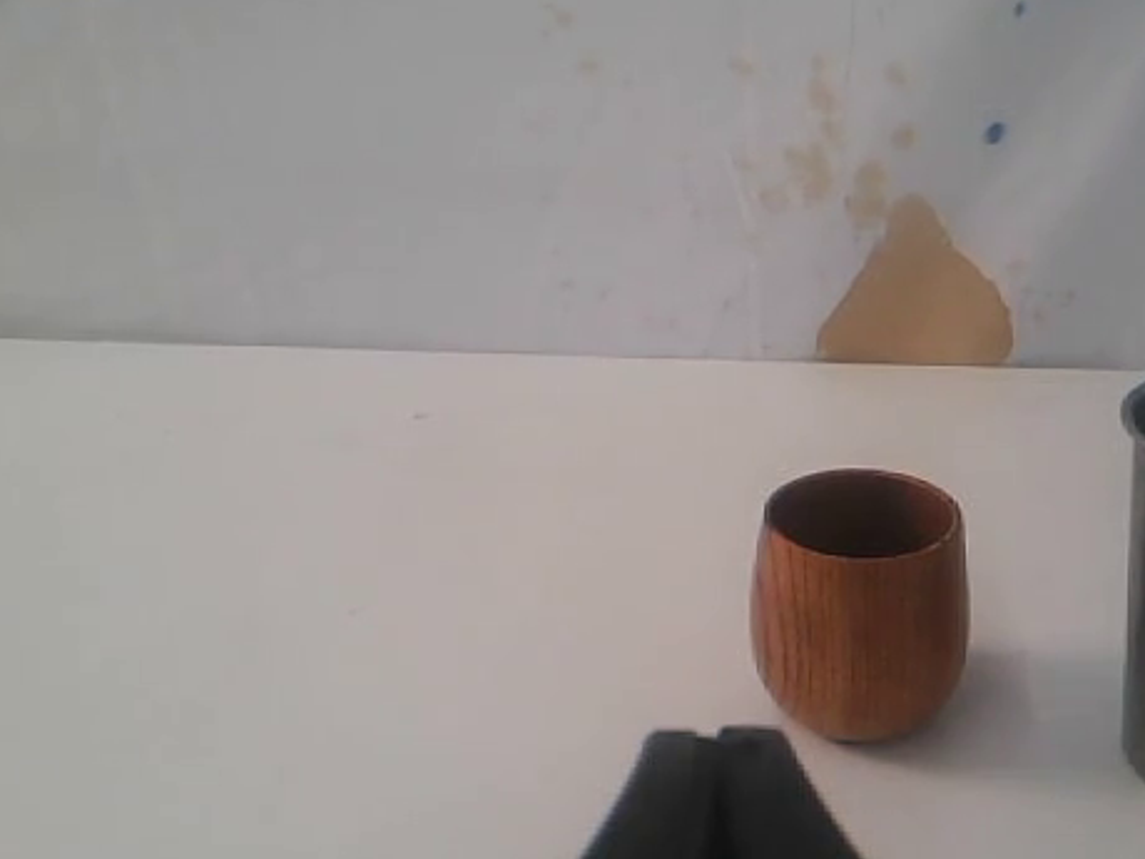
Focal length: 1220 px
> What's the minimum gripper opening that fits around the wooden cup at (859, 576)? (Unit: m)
0.072 m.
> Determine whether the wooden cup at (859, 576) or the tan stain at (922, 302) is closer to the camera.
The wooden cup.
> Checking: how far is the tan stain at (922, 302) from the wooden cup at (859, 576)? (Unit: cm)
32.7 cm.
